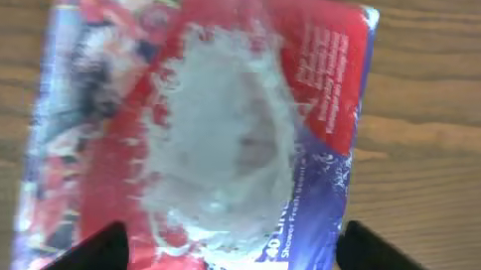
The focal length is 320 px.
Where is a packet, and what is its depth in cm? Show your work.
Location: (210, 134)
Edges: (32, 112), (350, 167)
Size in the image = √((350 - 32)² + (167 - 112)²) = 323 px
Actual size ≈ 11.2 cm
Depth = focal length × actual size / size in the image = 320 × 11.2 / 323 = 11.1 cm
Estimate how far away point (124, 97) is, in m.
0.104
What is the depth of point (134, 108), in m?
0.105
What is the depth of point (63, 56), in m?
0.101
